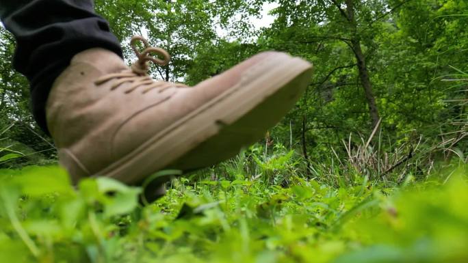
**From the viewpoint of this shot, is the tan leather boot near 165,113 under 80 cm away? Reply YES or NO.**
YES

**i need the depth for the boot sole near 219,122**
about 56.7 cm

**Can you estimate how far the boot sole near 219,122 is from the tan leather boot near 165,113?**
about 6.8 cm

**Give me the depth of the spot at 59,126.**
about 64.3 cm

**Please compute the straight-line distance between the spot at 76,43 and the spot at 72,142.**
about 12.8 cm

**Determine the distance from the spot at 59,126 to the spot at 158,132.**
about 14.0 cm

**If I'm looking through this camera, how far away is the spot at 76,43?**
about 66.8 cm

